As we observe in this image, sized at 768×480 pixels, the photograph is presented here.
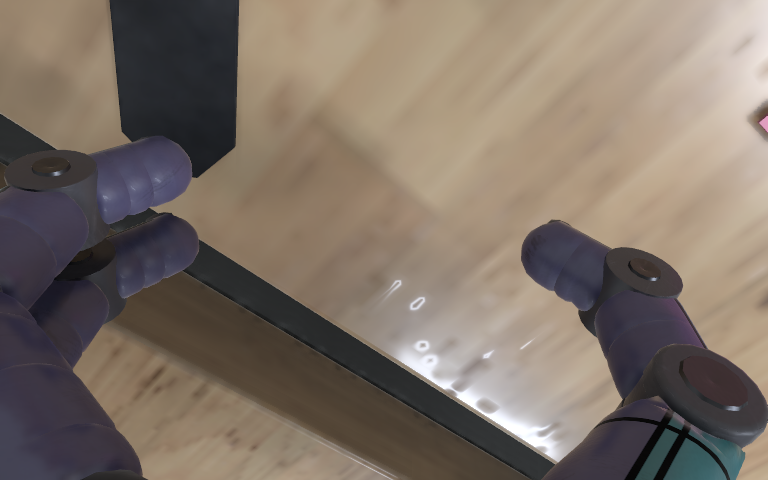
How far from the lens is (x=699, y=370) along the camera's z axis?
0.206 ft

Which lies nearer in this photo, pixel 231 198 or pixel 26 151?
pixel 231 198

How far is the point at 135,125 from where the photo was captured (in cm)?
11.3

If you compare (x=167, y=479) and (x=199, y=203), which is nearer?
(x=199, y=203)

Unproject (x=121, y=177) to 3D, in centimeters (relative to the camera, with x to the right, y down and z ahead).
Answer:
(-3.7, -0.9, 7.2)

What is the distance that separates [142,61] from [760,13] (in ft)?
0.433

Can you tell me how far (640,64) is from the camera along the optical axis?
112 millimetres

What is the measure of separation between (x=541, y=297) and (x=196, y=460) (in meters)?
0.130

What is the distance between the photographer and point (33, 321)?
51 millimetres

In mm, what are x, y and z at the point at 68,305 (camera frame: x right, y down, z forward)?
(-44, 9, 70)

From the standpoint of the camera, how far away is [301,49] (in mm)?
108

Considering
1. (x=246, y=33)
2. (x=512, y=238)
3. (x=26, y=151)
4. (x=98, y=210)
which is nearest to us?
(x=98, y=210)

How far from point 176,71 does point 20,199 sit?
0.056 metres

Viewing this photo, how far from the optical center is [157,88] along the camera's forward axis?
10.9 cm

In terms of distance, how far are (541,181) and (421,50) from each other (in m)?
0.044

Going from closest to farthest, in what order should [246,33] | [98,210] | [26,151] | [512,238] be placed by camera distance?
[98,210] → [246,33] → [512,238] → [26,151]

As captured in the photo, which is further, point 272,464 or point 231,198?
point 272,464

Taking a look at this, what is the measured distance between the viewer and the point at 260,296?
20.1 cm

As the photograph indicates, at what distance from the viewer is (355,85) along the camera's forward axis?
11.2 cm

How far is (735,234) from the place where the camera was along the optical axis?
0.136 m

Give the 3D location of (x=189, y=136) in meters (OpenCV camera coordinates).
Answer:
(-0.044, -0.024, 0.115)

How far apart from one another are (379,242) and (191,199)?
0.048 metres
